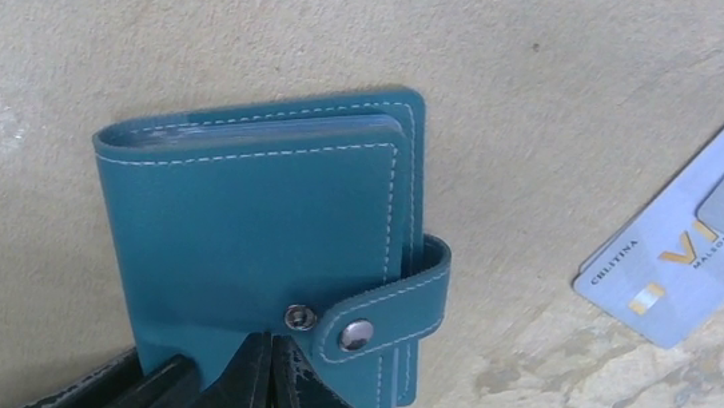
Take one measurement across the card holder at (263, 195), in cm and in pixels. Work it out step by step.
Real size ≈ 8.6 cm
Opposite edges: (124, 291), (448, 251)
Apparent size = √((448 - 124)² + (291 - 251)²) = 326 px
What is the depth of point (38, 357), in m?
0.17
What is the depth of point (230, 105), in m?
0.14
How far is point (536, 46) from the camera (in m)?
0.14
